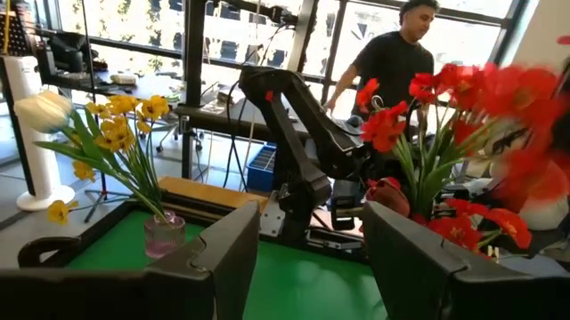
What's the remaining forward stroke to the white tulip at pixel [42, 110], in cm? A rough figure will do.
22

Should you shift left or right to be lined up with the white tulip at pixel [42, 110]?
left

